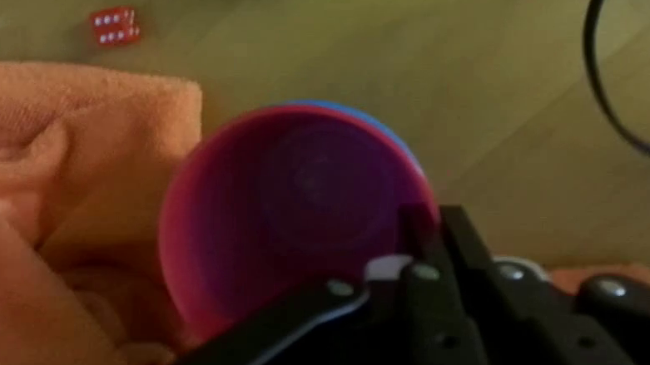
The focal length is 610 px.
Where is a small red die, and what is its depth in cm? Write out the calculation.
Location: (116, 27)
Edge pixels: (94, 32), (135, 21)
Size in the image = √((135 - 94)² + (32 - 21)²) = 42 px
Physical size ≈ 1.7 cm
Depth = focal length × physical size / size in the image = 610 × 1.7 / 42 = 24.7 cm
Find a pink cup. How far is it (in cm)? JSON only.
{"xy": [290, 192], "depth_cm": 21.2}
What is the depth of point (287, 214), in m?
0.214
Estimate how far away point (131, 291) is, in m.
0.269
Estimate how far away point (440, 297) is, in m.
0.115
